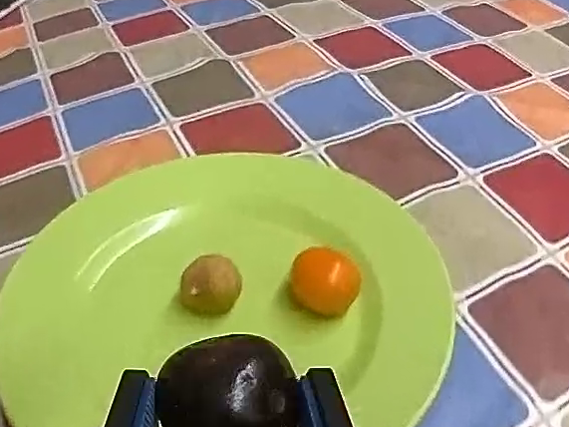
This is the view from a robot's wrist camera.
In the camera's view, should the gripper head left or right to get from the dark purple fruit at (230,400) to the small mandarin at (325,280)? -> Right
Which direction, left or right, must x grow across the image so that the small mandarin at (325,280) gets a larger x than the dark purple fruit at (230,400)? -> Right
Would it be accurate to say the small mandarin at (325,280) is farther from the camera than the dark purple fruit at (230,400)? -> Yes
